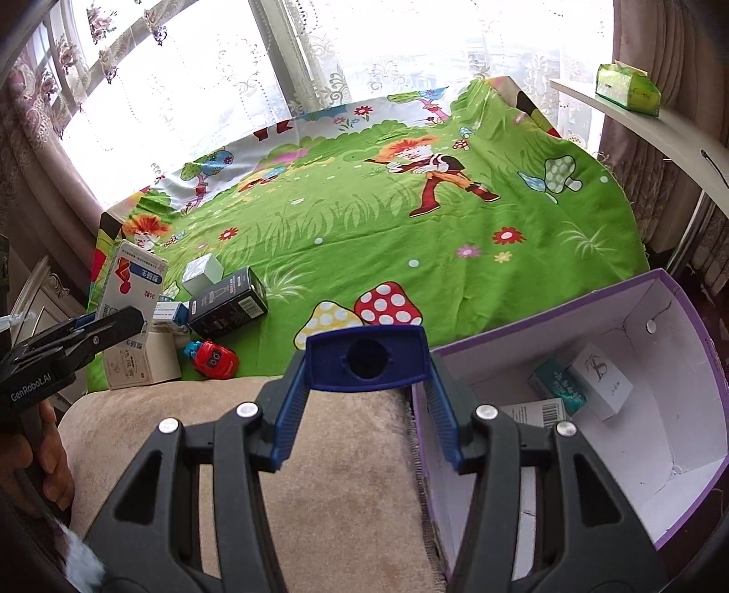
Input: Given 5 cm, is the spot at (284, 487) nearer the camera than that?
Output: No
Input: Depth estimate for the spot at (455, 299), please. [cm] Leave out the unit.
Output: 23.4
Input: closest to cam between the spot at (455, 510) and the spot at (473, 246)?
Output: spot at (455, 510)
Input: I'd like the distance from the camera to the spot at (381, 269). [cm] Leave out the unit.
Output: 27.9
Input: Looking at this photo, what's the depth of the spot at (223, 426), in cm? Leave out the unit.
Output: 6.4
